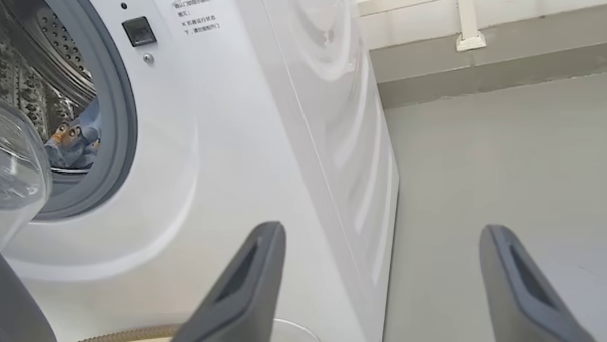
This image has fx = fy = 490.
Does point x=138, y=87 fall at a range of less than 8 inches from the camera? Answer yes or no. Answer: no
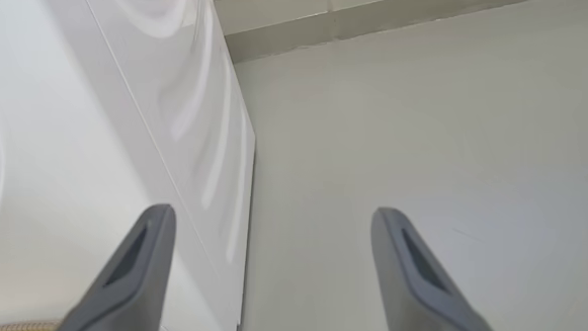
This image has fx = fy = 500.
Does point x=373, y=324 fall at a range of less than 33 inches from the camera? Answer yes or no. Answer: yes
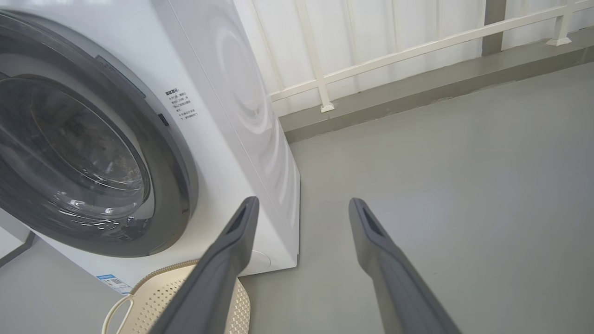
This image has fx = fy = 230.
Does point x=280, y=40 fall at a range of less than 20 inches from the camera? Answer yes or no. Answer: no
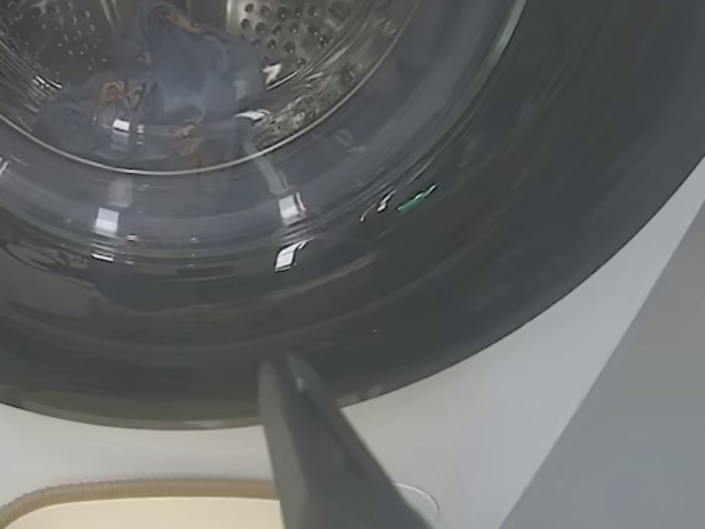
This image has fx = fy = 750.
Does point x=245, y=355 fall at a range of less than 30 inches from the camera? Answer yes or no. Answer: yes
